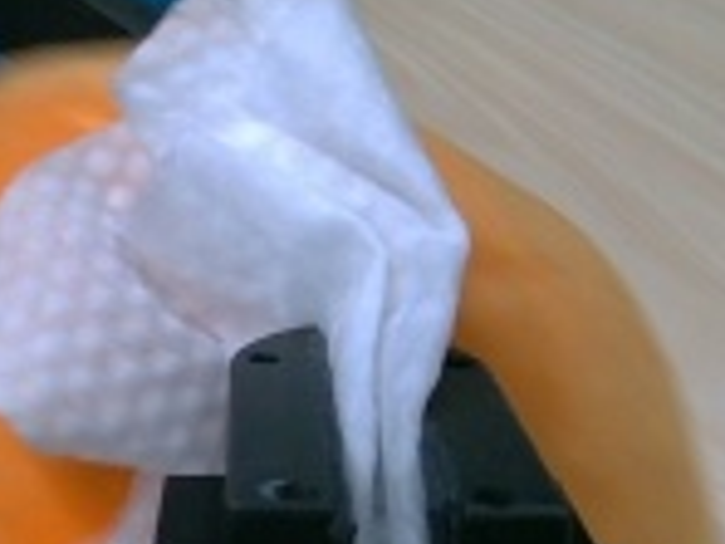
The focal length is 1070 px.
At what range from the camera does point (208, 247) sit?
0.117 m

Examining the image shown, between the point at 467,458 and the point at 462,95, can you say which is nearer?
the point at 467,458

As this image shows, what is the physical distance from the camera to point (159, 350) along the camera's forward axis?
0.116 metres

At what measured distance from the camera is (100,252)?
4.83 inches

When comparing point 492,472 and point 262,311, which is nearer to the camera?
point 492,472

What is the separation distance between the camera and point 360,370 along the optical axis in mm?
95

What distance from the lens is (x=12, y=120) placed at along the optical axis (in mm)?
137

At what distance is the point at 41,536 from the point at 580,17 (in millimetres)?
270

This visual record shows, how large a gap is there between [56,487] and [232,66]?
5.8cm

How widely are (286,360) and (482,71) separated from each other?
0.237 m

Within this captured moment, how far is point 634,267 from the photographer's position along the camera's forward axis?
0.259 m

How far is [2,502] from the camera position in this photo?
0.108 meters

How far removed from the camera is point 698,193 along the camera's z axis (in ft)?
0.904

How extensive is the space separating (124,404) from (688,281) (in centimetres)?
17.4

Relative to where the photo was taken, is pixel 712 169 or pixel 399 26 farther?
pixel 399 26

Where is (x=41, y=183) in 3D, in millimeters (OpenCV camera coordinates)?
(-40, -11, 128)

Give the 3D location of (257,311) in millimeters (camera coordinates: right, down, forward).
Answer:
(-12, 4, 114)

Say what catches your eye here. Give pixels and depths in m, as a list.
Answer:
- white wet wipe (237, 242): 0.114 m
